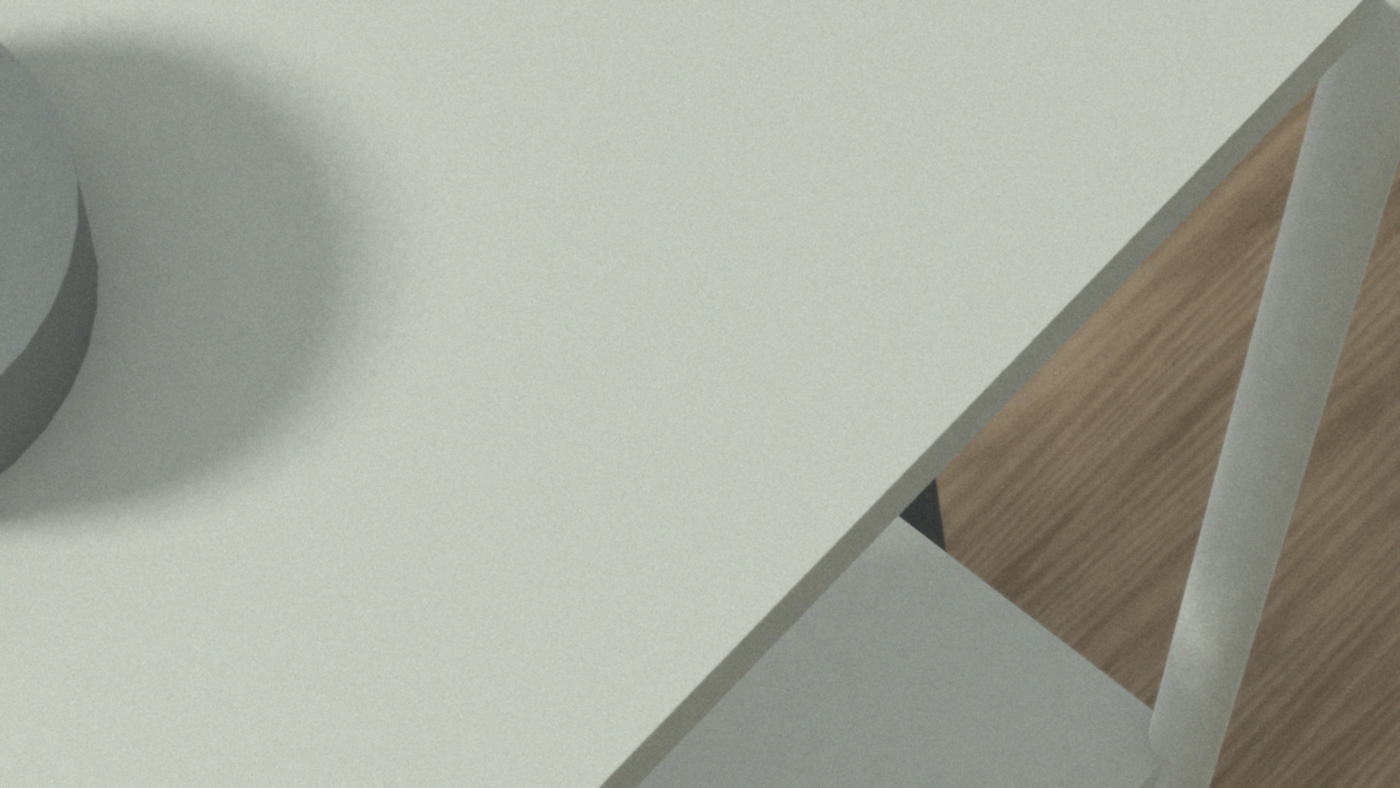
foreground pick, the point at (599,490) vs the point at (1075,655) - The point at (599,490)
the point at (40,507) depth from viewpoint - 468 mm
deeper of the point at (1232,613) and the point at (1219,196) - The point at (1219,196)
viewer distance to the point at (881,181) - 492 mm
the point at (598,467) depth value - 472 mm
